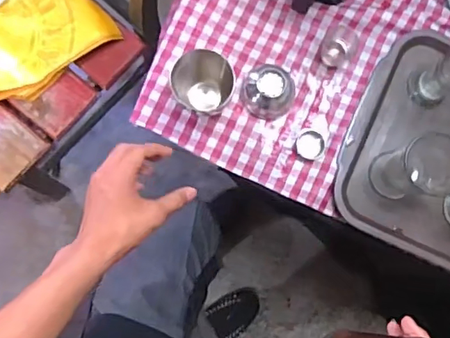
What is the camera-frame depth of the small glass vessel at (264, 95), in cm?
67.4
